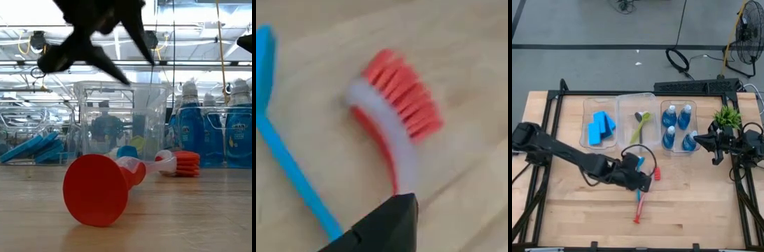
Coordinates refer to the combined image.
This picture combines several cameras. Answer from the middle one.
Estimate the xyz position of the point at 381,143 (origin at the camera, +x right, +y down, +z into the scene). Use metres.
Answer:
(0.000, 0.012, 0.234)

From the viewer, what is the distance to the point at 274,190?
21.1 cm

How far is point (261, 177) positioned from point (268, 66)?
6.7 centimetres

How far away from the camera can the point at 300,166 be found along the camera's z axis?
220mm

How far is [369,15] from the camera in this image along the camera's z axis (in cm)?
25.9

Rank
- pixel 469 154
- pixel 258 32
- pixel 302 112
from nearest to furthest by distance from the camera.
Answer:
pixel 258 32 < pixel 302 112 < pixel 469 154

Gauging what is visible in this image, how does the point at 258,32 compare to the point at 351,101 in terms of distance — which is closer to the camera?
the point at 258,32

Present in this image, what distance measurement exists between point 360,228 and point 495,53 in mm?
269

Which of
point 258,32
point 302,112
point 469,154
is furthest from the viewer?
point 469,154

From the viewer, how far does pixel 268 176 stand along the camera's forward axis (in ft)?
0.696

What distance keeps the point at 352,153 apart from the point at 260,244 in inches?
3.11

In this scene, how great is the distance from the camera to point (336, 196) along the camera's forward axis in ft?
0.734

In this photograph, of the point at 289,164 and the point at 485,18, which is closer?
the point at 289,164

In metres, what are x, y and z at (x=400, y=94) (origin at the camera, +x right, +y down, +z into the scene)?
(0.014, -0.023, 0.233)

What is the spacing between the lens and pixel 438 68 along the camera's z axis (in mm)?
274

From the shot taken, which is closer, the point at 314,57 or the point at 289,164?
the point at 289,164

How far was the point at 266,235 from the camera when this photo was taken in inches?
8.07

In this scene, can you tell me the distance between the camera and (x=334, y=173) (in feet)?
0.742

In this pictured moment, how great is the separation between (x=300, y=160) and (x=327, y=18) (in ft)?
0.340

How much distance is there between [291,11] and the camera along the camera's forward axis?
0.237m

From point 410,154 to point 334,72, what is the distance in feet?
0.258

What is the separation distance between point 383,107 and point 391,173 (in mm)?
49

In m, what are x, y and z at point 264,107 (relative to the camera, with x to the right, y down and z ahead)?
(-0.067, -0.011, 0.202)
